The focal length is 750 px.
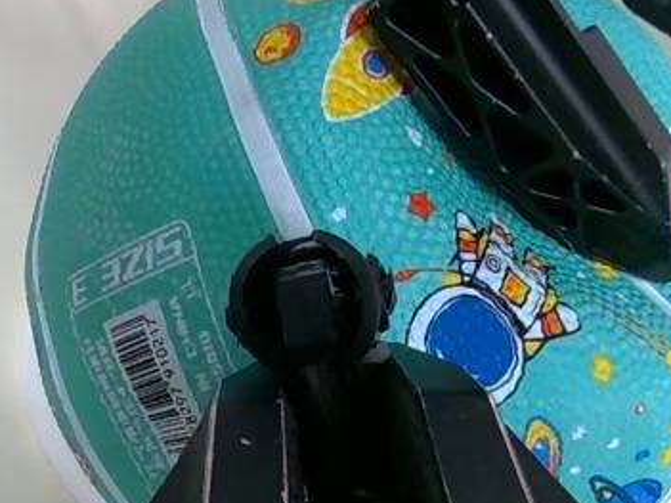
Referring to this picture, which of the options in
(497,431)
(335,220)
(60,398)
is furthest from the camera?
(60,398)

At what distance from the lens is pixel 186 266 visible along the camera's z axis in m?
0.12

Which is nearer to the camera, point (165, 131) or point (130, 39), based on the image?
point (165, 131)

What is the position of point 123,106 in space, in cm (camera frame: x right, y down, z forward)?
(-4.1, -2.8, 14.3)

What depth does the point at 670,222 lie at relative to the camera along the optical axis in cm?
13.2

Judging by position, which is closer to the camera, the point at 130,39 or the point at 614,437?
the point at 614,437

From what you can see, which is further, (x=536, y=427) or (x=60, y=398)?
(x=60, y=398)

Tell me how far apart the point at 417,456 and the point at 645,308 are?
0.273 ft

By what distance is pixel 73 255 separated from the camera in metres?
0.14

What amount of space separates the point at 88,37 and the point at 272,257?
232 millimetres

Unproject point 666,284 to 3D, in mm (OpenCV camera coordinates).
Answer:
(60, 6, 144)

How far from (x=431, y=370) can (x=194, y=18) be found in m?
0.09

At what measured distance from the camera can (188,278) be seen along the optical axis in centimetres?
12.4

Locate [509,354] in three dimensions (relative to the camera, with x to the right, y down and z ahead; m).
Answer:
(0.029, 0.018, 0.128)

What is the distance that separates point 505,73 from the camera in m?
0.13

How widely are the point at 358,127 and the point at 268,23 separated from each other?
0.03 meters

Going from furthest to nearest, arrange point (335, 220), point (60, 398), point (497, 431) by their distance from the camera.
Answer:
point (60, 398), point (335, 220), point (497, 431)

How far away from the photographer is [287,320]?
0.285ft

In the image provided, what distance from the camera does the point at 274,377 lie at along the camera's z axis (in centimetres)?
8.9

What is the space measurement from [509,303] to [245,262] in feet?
0.18

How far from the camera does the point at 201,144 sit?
0.13 meters

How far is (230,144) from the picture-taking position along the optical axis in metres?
0.13
